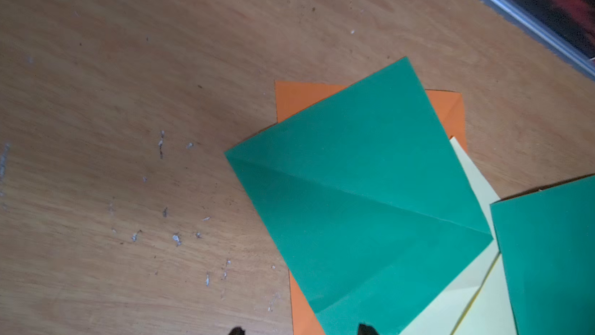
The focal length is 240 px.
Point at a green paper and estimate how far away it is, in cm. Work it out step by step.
Pixel: (352, 177)
Opposite edges: (315, 104), (427, 304)
Size in pixels = √((427 - 315)² + (304 - 104)²) = 229 px
True size ≈ 19.1 cm
Depth = focal length × true size / size in pixels = 240 × 19.1 / 229 = 20.0 cm
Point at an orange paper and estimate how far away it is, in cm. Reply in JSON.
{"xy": [295, 95], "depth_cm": 19.7}
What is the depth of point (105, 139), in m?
0.16
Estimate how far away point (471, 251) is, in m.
0.23
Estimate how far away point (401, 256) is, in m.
0.21
